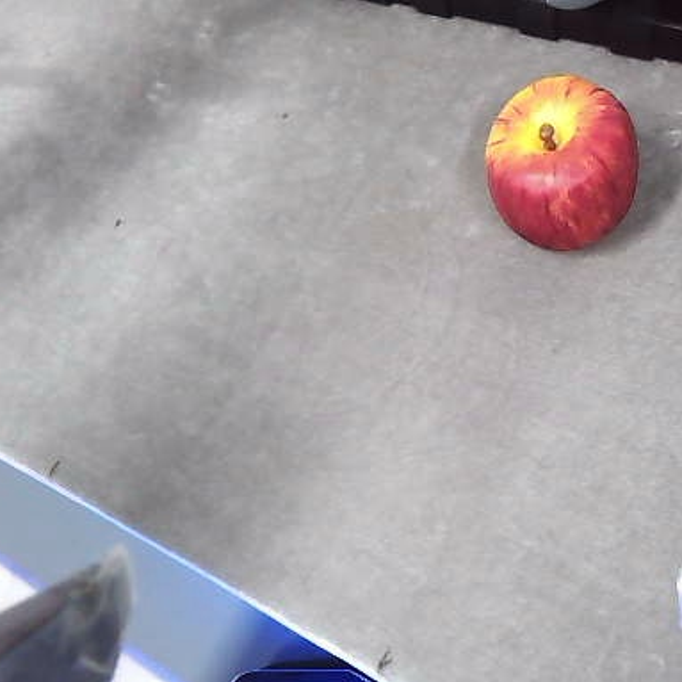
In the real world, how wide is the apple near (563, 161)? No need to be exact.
About 0.07 metres.

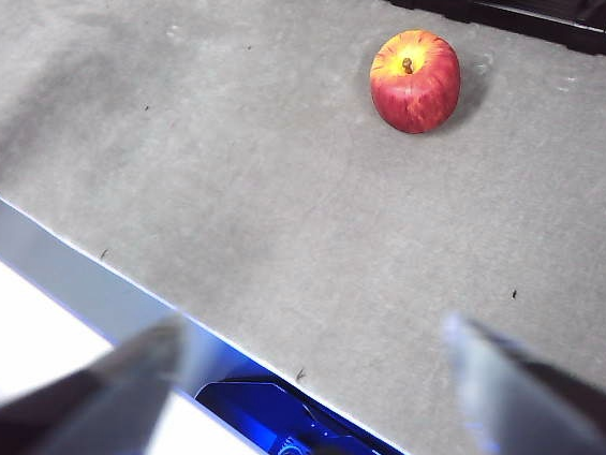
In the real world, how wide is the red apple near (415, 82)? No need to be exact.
About 0.07 metres.

